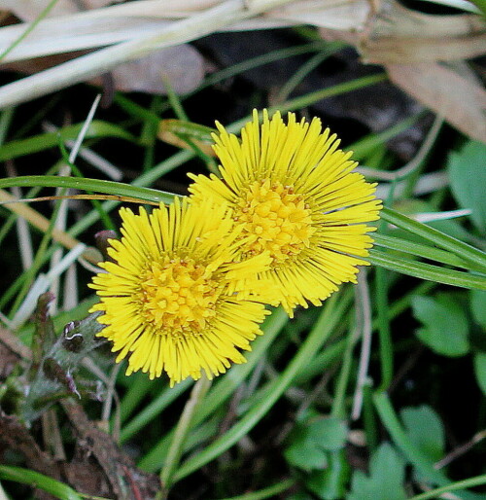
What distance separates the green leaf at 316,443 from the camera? 6.5 in
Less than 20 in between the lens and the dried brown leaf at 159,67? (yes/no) yes
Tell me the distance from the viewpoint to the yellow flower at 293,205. 5.3 in
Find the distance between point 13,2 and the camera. 6.4 in
